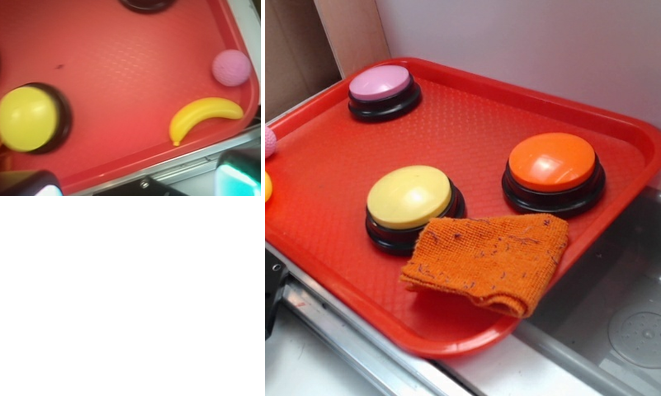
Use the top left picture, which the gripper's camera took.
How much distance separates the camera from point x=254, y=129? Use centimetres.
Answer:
Roughly 22.9 cm
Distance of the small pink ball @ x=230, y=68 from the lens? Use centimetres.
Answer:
Roughly 21.6 cm
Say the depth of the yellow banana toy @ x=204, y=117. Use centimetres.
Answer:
Roughly 22.3 cm
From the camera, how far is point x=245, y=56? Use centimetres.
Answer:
Roughly 21.7 cm
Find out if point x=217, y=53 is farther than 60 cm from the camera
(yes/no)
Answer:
No
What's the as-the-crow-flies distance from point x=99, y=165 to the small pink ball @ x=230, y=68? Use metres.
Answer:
Roughly 0.192 m
